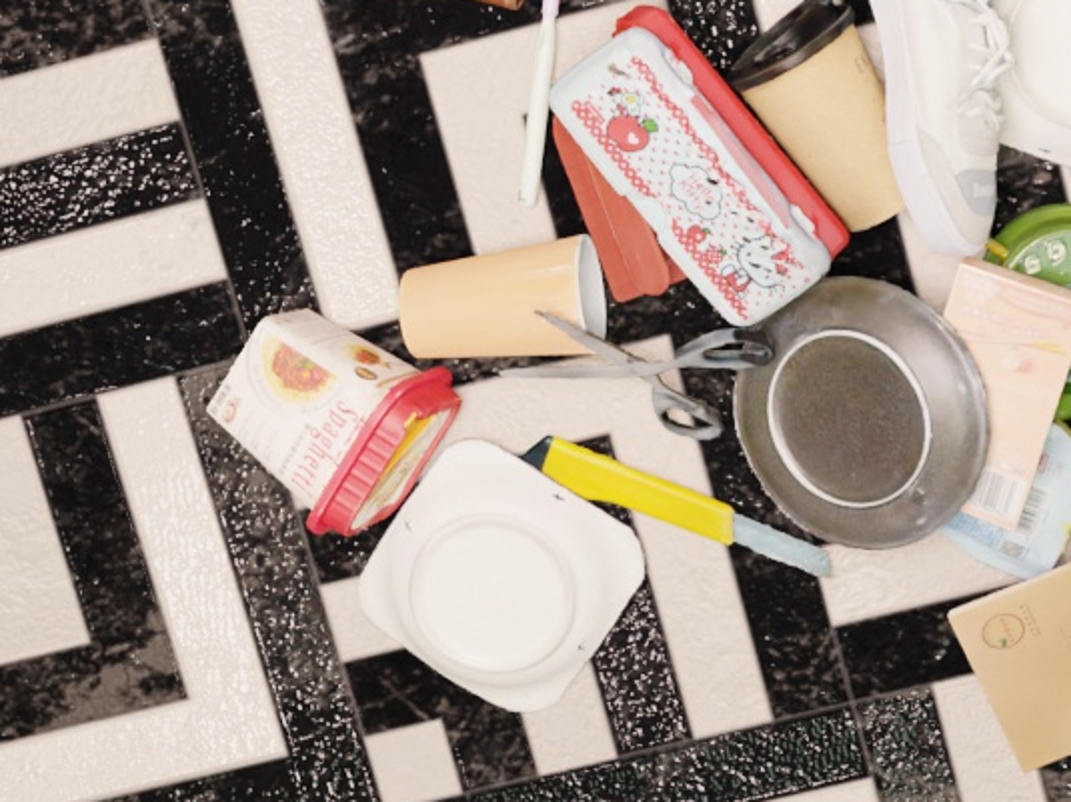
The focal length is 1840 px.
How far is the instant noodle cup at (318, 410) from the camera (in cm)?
119.2
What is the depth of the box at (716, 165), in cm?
114.6
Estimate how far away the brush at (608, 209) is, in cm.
118.0
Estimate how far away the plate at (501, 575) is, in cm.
122.9
